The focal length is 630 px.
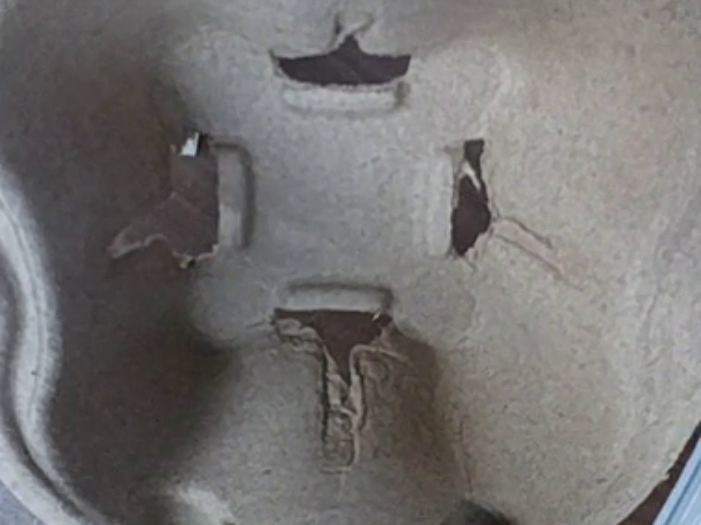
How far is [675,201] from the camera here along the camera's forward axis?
0.071 meters

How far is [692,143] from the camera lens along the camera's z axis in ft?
0.222

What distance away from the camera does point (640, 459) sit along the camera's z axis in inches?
3.18

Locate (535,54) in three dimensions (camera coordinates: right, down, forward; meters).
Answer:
(0.026, -0.028, 0.081)

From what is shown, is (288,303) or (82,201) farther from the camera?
(288,303)

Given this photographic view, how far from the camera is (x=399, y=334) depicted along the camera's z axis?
0.110 metres

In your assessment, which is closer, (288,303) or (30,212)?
(30,212)

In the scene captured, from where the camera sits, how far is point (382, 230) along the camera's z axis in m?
0.105

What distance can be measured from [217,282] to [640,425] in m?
0.070

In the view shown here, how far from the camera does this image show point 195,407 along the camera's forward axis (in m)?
0.098

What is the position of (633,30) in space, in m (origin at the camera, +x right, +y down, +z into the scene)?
(0.034, -0.027, 0.067)

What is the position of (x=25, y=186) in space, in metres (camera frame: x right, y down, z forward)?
(-0.038, -0.009, 0.067)

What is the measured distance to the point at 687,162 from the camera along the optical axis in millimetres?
69

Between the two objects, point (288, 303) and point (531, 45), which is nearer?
point (531, 45)

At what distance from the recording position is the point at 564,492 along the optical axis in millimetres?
87

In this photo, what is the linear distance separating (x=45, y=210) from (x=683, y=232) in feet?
0.258

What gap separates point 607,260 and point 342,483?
5.0 cm

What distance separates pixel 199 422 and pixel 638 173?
0.074m

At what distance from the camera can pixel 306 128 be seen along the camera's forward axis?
0.316 ft

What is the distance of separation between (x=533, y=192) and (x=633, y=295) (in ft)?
0.075

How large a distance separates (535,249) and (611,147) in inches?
0.82
